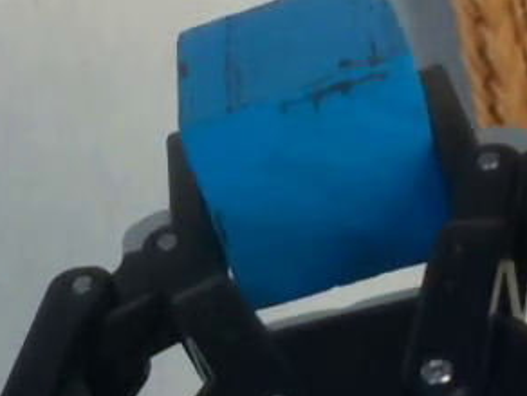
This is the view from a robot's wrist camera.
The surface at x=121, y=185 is 0.0cm above the table.
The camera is 49.8cm above the table.
